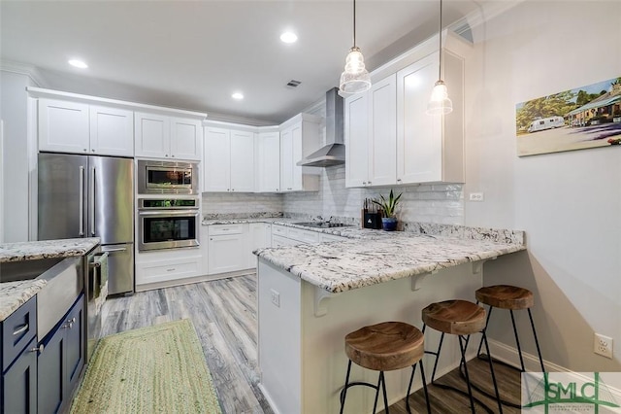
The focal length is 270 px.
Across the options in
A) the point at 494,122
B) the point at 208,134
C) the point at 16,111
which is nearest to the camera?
the point at 494,122

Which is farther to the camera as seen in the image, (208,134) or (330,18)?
(208,134)

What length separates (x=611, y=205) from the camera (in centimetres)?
168

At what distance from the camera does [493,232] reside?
2.24 meters

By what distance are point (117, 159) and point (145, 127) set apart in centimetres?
59

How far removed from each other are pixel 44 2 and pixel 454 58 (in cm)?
337

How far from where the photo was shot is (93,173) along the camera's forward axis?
3.46m

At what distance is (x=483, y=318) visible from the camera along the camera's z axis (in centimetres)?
151

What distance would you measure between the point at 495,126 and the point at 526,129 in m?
0.23

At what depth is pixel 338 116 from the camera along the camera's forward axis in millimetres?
3842

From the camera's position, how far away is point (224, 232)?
4488mm

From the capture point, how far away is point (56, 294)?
148 centimetres

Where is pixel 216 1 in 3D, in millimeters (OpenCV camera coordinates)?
(-744, -1630, 2172)

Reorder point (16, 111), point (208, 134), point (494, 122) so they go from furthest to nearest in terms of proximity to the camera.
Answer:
point (208, 134), point (16, 111), point (494, 122)

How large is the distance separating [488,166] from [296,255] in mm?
1821

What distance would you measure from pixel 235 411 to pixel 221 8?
2.95 meters

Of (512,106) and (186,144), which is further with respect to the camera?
(186,144)

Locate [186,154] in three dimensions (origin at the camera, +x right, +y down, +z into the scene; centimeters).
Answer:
(-189, -81, 418)

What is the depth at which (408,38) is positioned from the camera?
2666mm

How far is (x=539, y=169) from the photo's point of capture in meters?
1.99

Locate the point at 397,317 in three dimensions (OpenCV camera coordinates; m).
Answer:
(0.56, 0.71, 1.77)

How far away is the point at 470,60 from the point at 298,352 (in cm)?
269

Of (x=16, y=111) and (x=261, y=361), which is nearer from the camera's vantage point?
(x=261, y=361)
